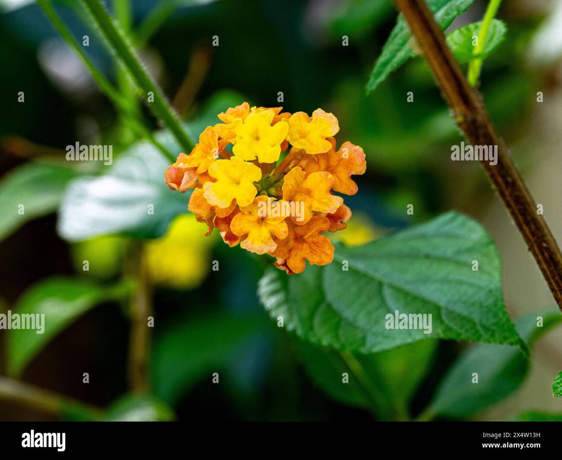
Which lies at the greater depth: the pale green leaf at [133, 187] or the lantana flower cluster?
The pale green leaf.

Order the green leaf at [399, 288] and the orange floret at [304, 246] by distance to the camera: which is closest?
The orange floret.

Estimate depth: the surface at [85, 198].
18.1 cm.

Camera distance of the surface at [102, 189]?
18.3 cm.

